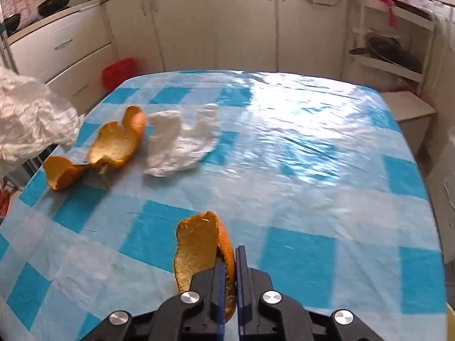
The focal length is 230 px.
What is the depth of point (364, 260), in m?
0.144
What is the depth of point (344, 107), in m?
0.272
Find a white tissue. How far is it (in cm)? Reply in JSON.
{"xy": [176, 146], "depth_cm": 23.0}
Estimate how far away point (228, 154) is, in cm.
23.0
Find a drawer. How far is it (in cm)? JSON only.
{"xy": [77, 84], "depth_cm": 103.0}
